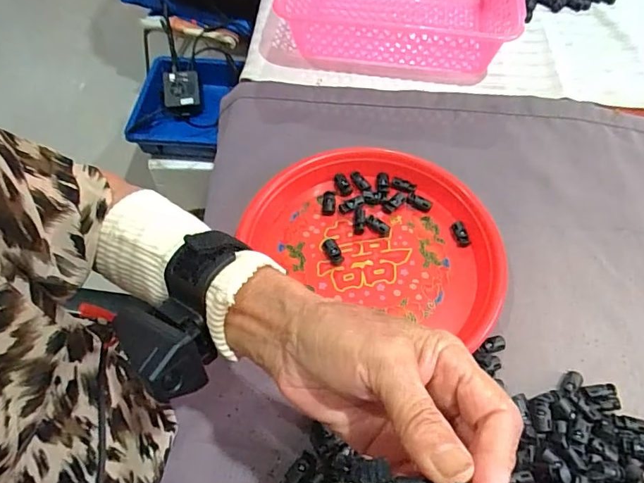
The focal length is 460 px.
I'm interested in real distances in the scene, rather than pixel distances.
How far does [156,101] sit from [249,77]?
0.46 m

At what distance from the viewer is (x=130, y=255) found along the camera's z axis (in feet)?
1.00

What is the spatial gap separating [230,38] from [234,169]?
0.60 m

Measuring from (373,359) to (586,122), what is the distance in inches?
20.75

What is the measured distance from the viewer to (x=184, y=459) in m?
0.38

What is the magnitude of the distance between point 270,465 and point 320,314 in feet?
0.73

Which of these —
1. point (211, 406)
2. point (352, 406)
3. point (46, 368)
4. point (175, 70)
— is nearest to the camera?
point (352, 406)

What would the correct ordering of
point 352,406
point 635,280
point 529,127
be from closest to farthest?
point 352,406
point 635,280
point 529,127

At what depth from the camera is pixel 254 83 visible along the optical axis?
61.2 cm

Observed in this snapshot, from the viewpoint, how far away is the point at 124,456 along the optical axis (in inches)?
14.33

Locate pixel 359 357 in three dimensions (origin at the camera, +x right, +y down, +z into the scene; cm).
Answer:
(1.6, 4.8, 19.3)

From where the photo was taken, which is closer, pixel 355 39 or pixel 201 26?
pixel 355 39

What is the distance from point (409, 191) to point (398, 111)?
0.432 ft

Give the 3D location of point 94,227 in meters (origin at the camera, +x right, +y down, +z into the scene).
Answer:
(-0.150, -0.009, 0.309)

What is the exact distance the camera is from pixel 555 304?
45.3 centimetres

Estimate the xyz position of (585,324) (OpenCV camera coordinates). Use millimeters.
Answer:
(252, 80, 441)

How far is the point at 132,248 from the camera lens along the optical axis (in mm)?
301

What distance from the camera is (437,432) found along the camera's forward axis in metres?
0.18

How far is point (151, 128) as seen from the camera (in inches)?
38.30

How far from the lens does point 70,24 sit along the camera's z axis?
1875 mm

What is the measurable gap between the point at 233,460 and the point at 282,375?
19.8 cm

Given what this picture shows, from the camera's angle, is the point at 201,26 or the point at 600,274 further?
the point at 201,26

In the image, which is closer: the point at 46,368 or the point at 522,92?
the point at 46,368
